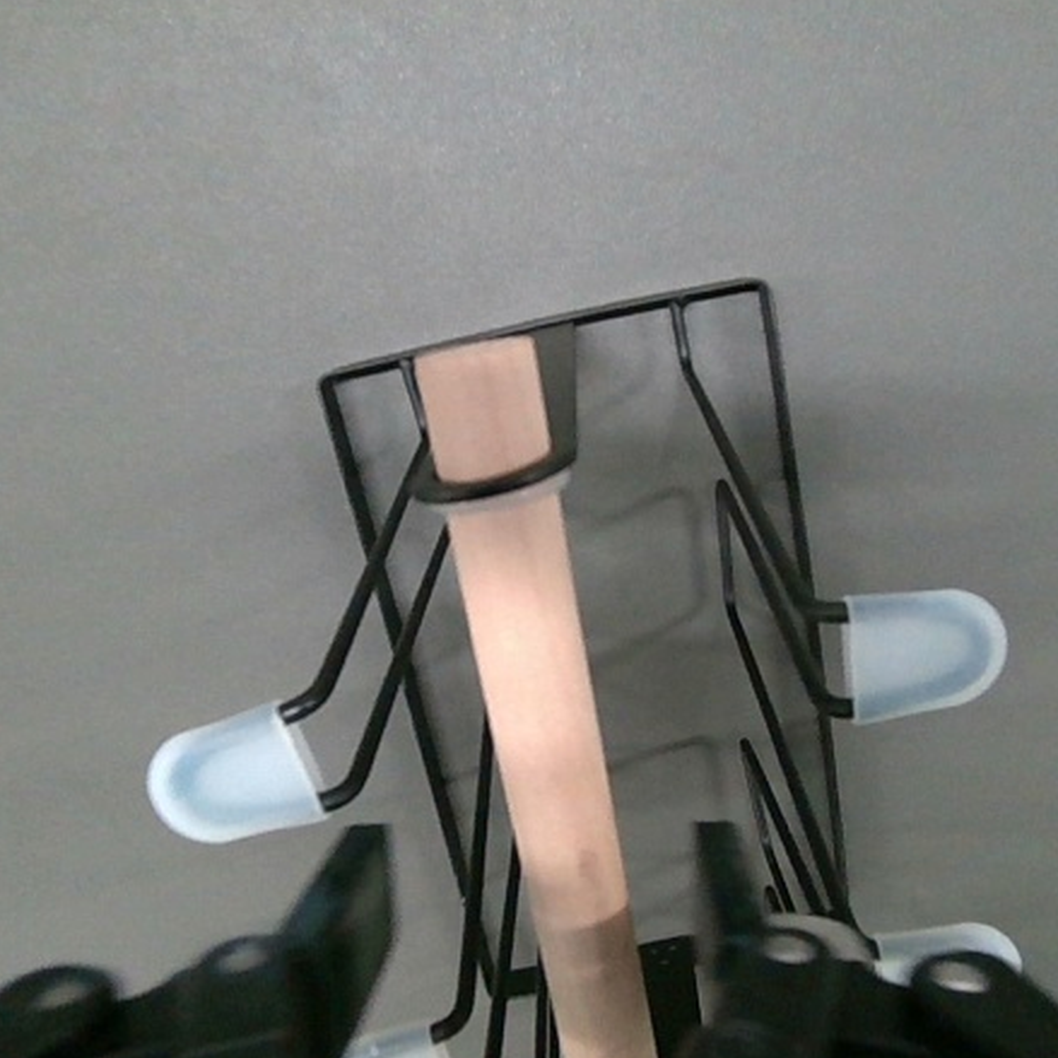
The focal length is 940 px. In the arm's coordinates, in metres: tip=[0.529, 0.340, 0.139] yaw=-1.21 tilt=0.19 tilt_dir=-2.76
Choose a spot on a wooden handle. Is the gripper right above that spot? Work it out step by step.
Wooden handle: at (485, 410)
Where the gripper would land: (544, 912)
Offset right in the picture ≈ -0.001 m
Offset up in the picture ≈ 0.092 m
Picture right, in the arm's axes = (cos(yaw), sin(yaw)) = (cos(-1.21), sin(-1.21)) = (0.353, -0.936)
Picture up, in the arm's axes = (-sin(yaw), cos(yaw)) = (0.936, 0.353)
Move = offset right · picture right + offset up · picture up = -0.001 · (0.353, -0.936) + 0.092 · (0.936, 0.353) = (0.086, 0.033) m
Goal = tip + move = (0.529, 0.340) + (0.086, 0.033) = (0.615, 0.373) m
Distance to move = √(0.086² + 0.033²) = 0.092 m
Lined up (within 0.02 m)? 0.092 ≥ 0.02, so no
